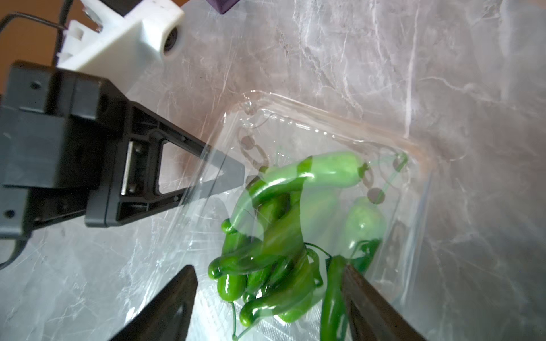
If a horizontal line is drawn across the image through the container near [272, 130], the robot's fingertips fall below it.
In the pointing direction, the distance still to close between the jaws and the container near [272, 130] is 13.7 cm.
